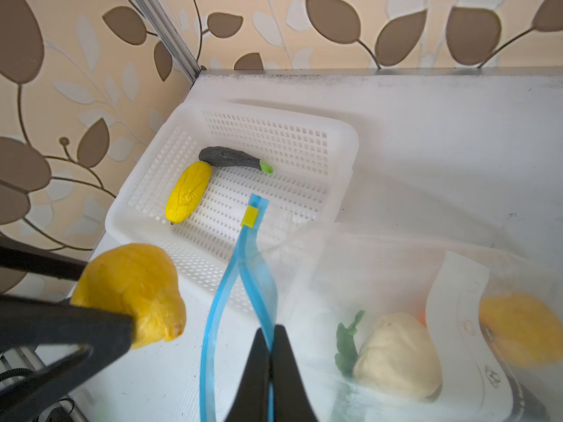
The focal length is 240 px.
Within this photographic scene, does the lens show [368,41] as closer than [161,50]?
Yes

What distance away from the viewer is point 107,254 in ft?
0.402

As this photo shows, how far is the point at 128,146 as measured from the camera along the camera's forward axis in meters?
0.591

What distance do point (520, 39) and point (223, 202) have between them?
1.740 feet

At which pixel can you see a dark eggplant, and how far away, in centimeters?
(231, 157), 44.9 centimeters

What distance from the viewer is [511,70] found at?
1.299ft

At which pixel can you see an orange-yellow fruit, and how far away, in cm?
(523,329), 23.5 cm

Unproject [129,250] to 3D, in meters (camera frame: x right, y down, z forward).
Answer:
(-0.081, 0.020, 0.123)

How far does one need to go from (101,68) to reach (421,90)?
0.655 metres

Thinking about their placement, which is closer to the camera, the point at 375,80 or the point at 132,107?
the point at 375,80

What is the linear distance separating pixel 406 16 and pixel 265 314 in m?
0.498

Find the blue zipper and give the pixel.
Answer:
(253, 263)

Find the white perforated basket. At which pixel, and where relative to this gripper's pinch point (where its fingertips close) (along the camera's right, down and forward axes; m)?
(345,146), offset (0.086, -0.125, 0.207)

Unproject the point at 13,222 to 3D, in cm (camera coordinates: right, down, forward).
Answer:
(-51.9, 2.0, 43.2)

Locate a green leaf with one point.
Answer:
(346, 343)

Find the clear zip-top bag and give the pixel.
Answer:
(380, 270)

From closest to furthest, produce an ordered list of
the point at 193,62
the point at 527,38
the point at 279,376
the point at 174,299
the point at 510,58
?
the point at 279,376, the point at 174,299, the point at 527,38, the point at 510,58, the point at 193,62

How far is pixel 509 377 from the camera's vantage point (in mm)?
221

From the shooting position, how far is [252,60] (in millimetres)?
586

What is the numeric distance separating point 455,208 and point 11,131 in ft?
2.428

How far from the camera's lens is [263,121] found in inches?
14.85

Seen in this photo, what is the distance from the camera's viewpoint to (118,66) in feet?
1.732

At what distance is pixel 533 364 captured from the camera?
226 mm
